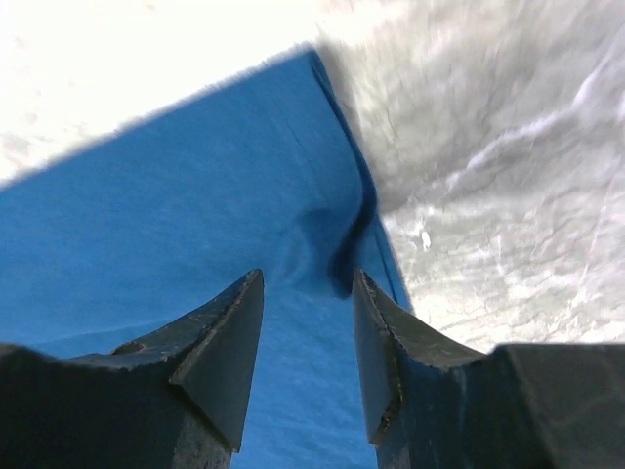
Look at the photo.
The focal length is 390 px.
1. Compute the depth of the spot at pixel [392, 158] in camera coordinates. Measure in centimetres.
The camera is 16.1 centimetres from the spot at pixel [392, 158].
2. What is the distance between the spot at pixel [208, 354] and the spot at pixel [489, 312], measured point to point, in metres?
It's about 0.156 metres.
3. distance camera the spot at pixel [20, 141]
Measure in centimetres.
19.8 centimetres from the camera.
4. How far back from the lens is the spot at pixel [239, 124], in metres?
It's roughly 0.167 metres from the lens.
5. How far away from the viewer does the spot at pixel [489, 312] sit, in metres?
Around 0.191 metres.
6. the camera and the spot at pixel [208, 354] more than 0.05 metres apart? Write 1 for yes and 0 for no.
1
